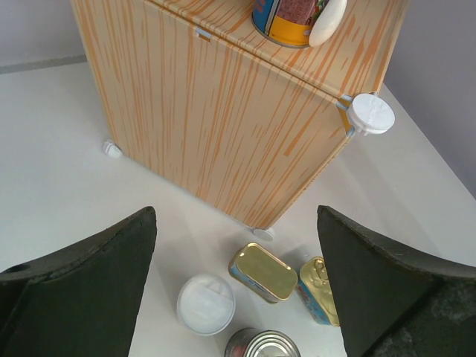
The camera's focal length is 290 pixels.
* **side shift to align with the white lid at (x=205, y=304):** left by 3.7 cm
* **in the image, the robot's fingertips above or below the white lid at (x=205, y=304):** above
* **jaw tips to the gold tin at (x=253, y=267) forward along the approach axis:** 9.2 cm
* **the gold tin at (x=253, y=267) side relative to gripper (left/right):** right
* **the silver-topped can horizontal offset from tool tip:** right by 1.4 cm
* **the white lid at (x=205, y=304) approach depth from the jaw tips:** 1.8 cm
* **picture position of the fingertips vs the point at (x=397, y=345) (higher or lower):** higher
